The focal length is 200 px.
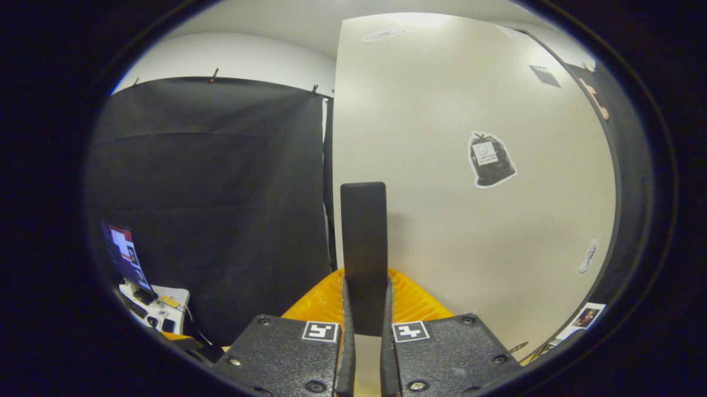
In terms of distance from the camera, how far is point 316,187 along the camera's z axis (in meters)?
0.577

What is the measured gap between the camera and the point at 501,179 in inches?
4.71

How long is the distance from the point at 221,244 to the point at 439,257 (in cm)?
59.4

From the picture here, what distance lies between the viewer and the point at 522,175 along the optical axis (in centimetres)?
11.0

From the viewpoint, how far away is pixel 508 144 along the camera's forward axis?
11.6 cm

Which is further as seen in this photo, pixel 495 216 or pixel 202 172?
pixel 202 172

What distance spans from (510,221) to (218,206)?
65.1 centimetres

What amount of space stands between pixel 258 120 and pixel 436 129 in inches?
22.89

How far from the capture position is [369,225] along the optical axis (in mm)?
123

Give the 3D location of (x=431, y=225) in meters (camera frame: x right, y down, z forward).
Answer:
(0.065, 0.025, 0.147)

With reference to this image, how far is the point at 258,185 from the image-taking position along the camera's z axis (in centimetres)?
52.6

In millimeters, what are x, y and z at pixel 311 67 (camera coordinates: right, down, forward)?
(-416, -1362, 1329)

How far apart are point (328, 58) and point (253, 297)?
2.047 meters

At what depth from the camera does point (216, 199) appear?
473mm

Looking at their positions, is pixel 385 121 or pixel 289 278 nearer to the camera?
pixel 385 121

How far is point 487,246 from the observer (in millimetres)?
124

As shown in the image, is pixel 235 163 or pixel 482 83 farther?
pixel 235 163

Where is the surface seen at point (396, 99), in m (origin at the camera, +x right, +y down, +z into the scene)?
(0.042, -0.114, 0.167)

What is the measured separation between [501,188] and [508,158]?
3.0 cm

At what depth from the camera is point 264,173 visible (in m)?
0.531
